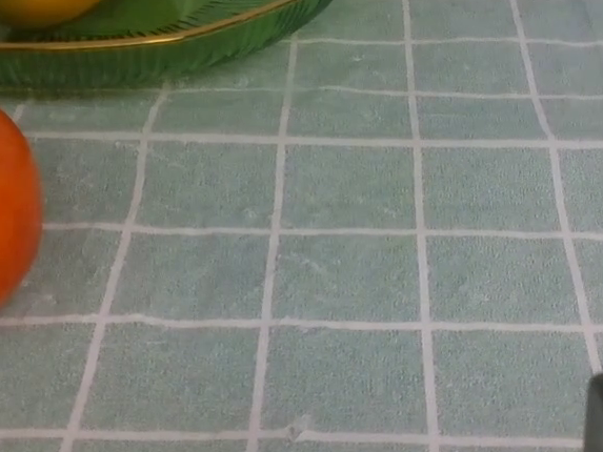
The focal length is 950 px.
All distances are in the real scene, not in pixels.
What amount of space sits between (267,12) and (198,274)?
0.362 ft

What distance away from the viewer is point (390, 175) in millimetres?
336

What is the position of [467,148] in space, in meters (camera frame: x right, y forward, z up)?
(0.061, 0.347, 0.028)

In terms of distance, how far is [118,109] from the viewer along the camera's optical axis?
0.366m

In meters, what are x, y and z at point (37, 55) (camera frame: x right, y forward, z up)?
(-0.092, 0.339, 0.060)

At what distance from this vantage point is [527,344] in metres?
0.277

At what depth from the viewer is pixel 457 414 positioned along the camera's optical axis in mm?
260

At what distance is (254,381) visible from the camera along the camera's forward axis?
27.0 cm

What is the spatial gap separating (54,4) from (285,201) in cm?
12.5

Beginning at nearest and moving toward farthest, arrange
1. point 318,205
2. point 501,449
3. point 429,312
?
point 501,449, point 429,312, point 318,205

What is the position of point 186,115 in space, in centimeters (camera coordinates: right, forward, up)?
(-4.3, 36.3, 4.2)

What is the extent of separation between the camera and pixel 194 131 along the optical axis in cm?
35.5

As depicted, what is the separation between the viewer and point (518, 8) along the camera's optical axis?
420 millimetres

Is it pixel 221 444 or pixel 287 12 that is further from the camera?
pixel 287 12

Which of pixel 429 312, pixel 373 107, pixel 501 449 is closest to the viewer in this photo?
pixel 501 449

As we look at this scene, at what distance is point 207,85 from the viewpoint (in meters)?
0.377

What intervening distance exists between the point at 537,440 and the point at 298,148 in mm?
143

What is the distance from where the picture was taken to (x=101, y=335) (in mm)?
284

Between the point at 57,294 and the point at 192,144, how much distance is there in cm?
8.2

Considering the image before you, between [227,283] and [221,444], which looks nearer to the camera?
[221,444]

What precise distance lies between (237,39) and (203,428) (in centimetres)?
16.1

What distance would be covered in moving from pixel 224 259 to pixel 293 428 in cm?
6.9

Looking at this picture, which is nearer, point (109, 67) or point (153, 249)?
point (153, 249)
